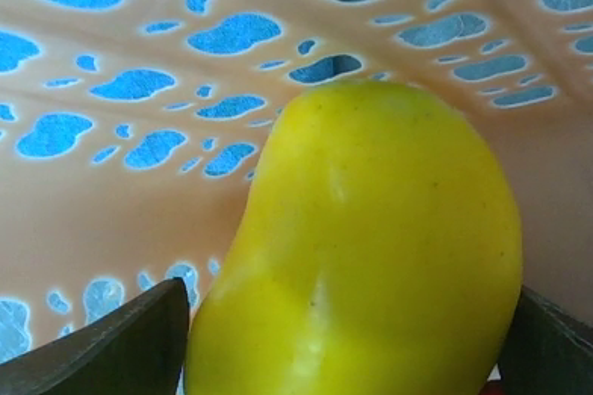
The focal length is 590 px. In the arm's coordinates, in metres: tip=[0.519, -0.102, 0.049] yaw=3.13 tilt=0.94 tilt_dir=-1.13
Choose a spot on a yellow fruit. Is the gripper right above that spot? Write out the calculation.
Yellow fruit: pixel (353, 317)
Going straight down, the gripper lands at: (337, 286)
Offset right in the picture ≈ 0.028 m
Offset up in the picture ≈ 0.004 m
Picture right, in the arm's axes = (cos(yaw), sin(yaw)) = (cos(3.13), sin(3.13)) = (-1.000, 0.012)
Picture up, in the arm's axes = (-sin(yaw), cos(yaw)) = (-0.012, -1.000)
Move = offset right × picture right + offset up × picture up = 0.028 × (-1.000, 0.012) + 0.004 × (-0.012, -1.000) = (-0.028, -0.004) m
Goal = tip + move = (0.519, -0.102) + (-0.028, -0.004) = (0.491, -0.106) m
Distance to move = √((-0.028)² + (-0.004)²) = 0.028 m
Lined up (within 0.02 m)? 0.028 ≥ 0.02, so no
